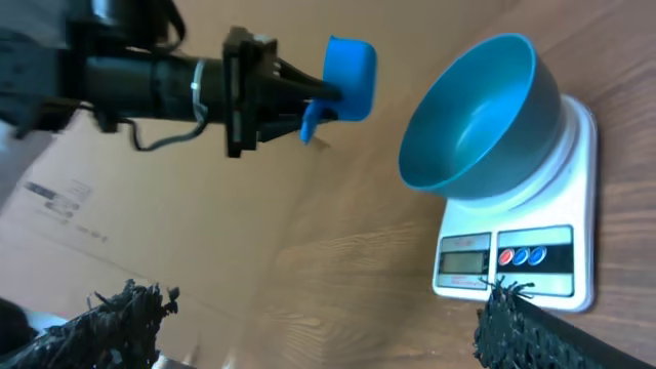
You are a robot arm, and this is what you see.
depth from camera for pixel [309, 106]
Answer in a sentence. From where the picture was taken, pixel [309, 106] is about 0.301 m away.
What distance separates pixel [45, 81] from pixel [334, 314]? Answer in a sentence. The actual distance between pixel [45, 81] and pixel [334, 314] is close to 0.478 m.
What depth does the camera see pixel [230, 338] at? Answer in a sentence. In camera coordinates, pixel [230, 338] has a depth of 0.907 m.
What distance separates pixel [164, 134] from pixel [57, 214]? Tell me briefly. Straight-line distance, pixel [164, 134] to pixel [57, 214]: 0.304 m.
i need the depth for pixel [463, 246]
Answer in a sentence. The picture puts pixel [463, 246] at a depth of 0.343 m.
Compare pixel [57, 214] with pixel [334, 314]: which one is closer to the camera? Answer in a sentence. In this photo, of pixel [57, 214] and pixel [334, 314], the one closer to the camera is pixel [334, 314].
